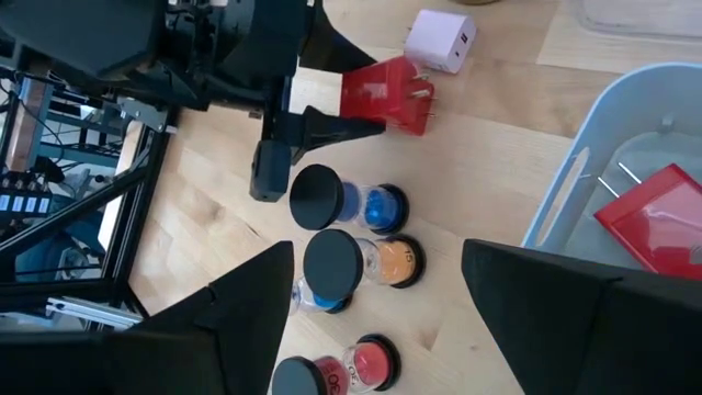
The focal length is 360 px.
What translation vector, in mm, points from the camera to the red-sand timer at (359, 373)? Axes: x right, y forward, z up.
(8, 287, -143)
